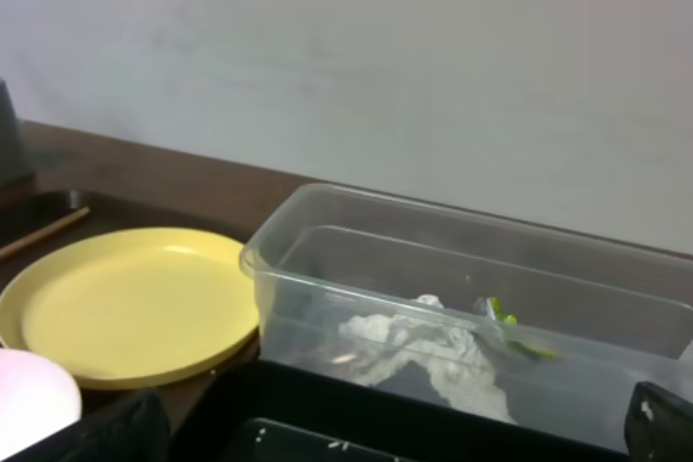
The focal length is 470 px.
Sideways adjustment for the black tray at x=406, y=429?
1.0 centimeters right.

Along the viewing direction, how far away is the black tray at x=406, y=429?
26.7 centimeters.

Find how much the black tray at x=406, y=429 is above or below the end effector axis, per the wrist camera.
13.1 centimeters down.

